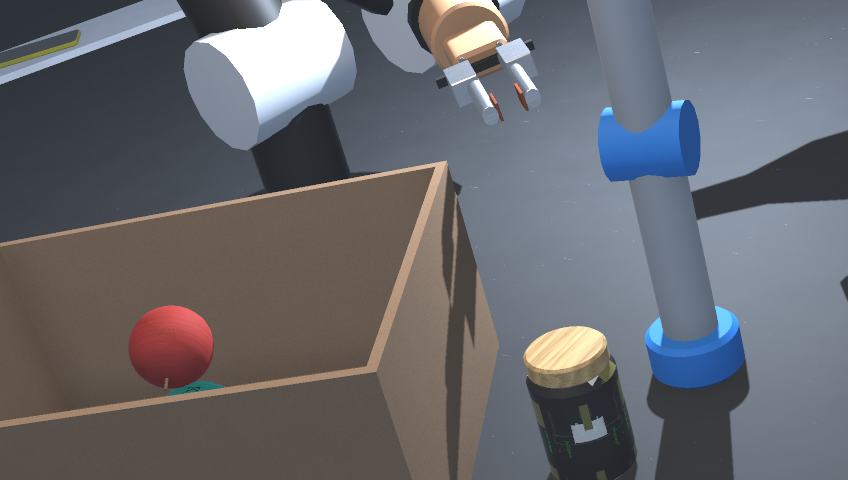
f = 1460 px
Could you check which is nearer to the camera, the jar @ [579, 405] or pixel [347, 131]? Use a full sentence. In the comparison between the jar @ [579, 405] and pixel [347, 131], the closer to the camera is the jar @ [579, 405].
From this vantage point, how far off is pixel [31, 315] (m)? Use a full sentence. The distance between the camera and pixel [31, 315] comes out to 1.26 m.
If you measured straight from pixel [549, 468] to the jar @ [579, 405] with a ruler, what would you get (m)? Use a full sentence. The Euclidean distance from pixel [549, 468] to the jar @ [579, 405] measures 0.09 m.
